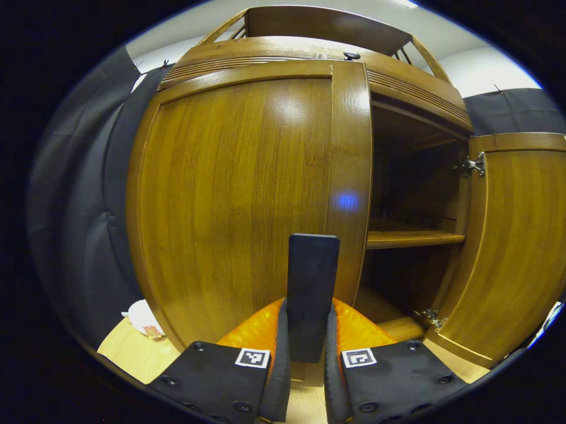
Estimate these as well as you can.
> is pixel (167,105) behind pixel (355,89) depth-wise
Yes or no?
yes
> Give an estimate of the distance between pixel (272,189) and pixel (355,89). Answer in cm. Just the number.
14.3
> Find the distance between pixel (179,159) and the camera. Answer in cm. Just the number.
18.2
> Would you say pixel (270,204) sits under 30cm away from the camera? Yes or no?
yes
